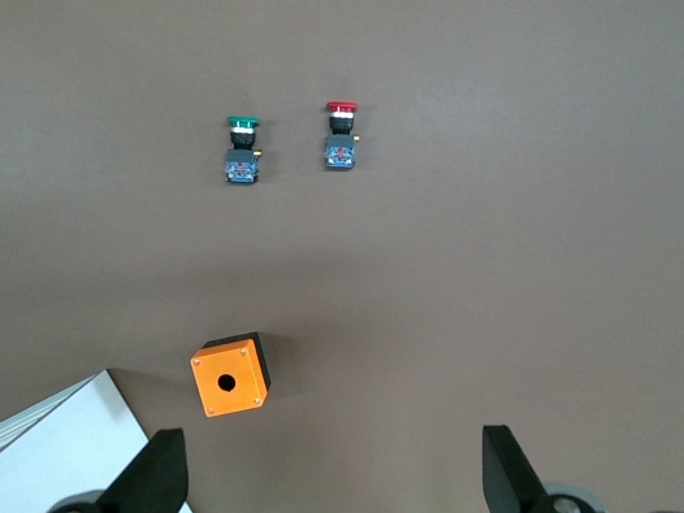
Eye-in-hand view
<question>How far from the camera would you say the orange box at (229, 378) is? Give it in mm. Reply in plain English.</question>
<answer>From the lens, the orange box at (229, 378) is about 635 millimeters away.</answer>
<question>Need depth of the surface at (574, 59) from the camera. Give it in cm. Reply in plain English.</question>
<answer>Seen from the camera, the surface at (574, 59) lies at a depth of 59.6 centimeters.</answer>
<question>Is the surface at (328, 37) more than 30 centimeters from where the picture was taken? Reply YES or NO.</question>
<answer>YES.</answer>
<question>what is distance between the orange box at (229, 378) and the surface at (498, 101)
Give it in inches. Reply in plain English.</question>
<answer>Straight-line distance, the orange box at (229, 378) to the surface at (498, 101): 18.9 inches.</answer>
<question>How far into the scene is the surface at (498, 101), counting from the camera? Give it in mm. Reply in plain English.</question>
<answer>The surface at (498, 101) sits 609 millimeters from the camera.</answer>
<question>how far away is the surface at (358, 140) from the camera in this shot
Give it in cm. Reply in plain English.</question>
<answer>The surface at (358, 140) has a depth from the camera of 62.6 centimeters.</answer>
